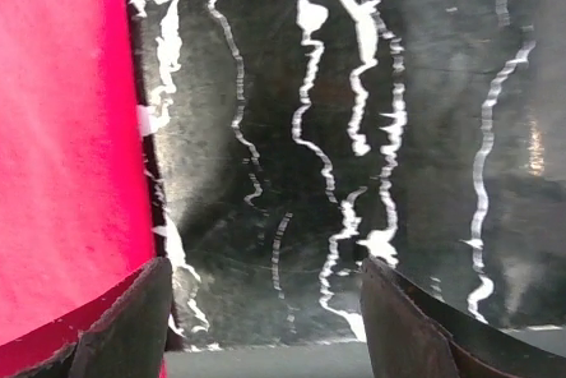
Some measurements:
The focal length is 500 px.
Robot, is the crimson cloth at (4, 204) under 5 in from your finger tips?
yes

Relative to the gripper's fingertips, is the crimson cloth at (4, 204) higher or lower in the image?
higher

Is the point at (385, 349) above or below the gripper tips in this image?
below

